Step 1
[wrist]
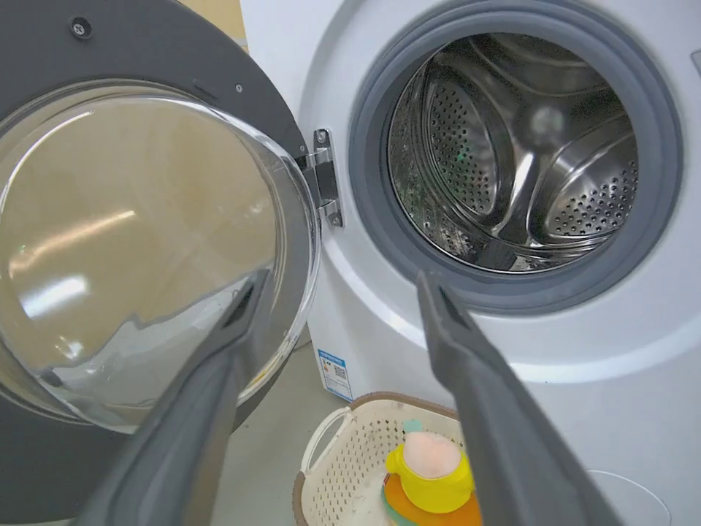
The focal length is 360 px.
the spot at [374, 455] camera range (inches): 23.7
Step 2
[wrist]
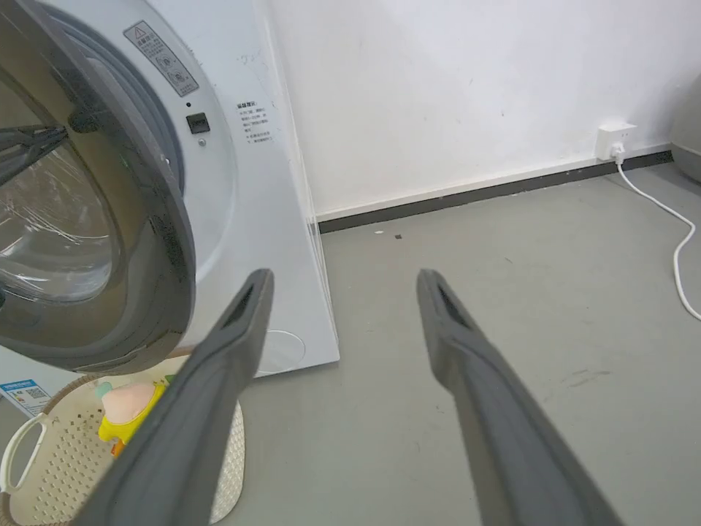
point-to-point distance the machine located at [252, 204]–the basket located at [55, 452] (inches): 19.2
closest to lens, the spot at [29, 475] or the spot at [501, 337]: spot at [29, 475]
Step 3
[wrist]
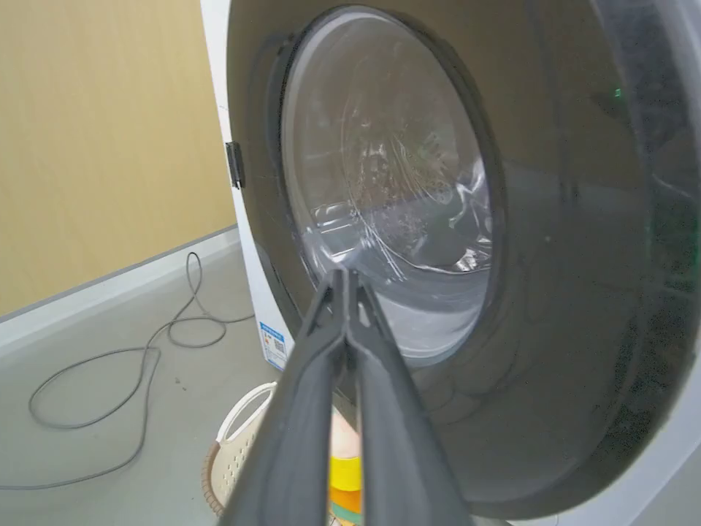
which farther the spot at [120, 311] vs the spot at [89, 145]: spot at [120, 311]
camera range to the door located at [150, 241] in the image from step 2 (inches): 12.0
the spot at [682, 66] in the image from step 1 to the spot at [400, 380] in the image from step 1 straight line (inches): 19.9
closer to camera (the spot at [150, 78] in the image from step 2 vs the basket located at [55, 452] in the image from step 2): spot at [150, 78] in the image from step 2
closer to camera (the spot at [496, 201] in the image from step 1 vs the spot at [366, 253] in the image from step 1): spot at [366, 253] in the image from step 1
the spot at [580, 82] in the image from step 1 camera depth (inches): 23.4
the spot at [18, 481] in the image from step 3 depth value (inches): 22.5
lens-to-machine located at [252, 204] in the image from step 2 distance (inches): 18.5
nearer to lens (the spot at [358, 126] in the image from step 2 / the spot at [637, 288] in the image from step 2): spot at [637, 288] in the image from step 2
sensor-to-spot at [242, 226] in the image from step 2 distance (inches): 19.2
